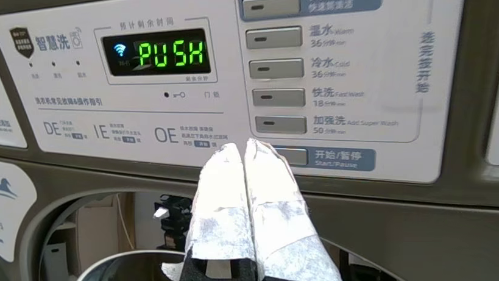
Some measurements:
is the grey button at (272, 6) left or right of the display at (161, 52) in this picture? right
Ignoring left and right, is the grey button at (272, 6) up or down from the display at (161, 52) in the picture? up
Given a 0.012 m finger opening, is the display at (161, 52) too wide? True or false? True.
